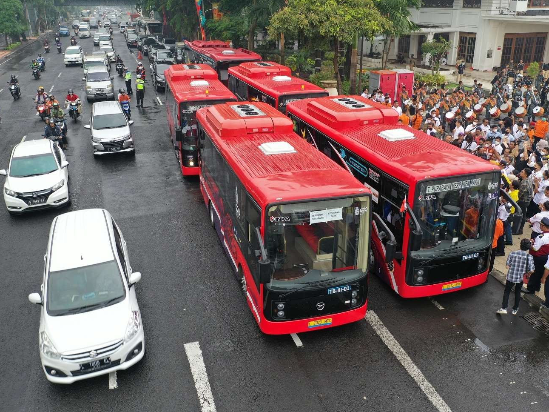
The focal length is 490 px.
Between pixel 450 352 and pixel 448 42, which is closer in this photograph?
pixel 450 352

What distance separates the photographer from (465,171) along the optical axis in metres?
8.78

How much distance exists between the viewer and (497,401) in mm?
7442

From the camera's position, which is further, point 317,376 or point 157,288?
point 157,288

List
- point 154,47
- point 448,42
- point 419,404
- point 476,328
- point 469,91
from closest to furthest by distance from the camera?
point 419,404 < point 476,328 < point 469,91 < point 448,42 < point 154,47

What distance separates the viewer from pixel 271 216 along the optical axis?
776 centimetres

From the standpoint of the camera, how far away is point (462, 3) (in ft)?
122

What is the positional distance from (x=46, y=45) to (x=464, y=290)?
6007 cm

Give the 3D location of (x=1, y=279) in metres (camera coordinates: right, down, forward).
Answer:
(-6.26, 1.68, 11.25)

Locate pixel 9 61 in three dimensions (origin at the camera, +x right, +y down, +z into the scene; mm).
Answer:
(-27073, -14781, 49957)

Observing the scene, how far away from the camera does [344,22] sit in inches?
862

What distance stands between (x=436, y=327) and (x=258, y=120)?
6.05 m

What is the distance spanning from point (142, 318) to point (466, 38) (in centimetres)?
3706

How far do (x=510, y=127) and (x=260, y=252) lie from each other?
12668mm

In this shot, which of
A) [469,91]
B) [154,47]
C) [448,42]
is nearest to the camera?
[469,91]

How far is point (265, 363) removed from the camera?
841 cm

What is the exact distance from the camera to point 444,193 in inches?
347

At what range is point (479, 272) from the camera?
9780 millimetres

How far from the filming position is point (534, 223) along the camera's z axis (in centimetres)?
1076

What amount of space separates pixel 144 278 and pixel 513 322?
25.6 feet

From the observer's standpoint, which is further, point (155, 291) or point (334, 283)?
point (155, 291)

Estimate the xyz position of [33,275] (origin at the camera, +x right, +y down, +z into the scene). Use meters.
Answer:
(-5.61, 1.62, 11.40)

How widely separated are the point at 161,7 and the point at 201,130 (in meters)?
49.1
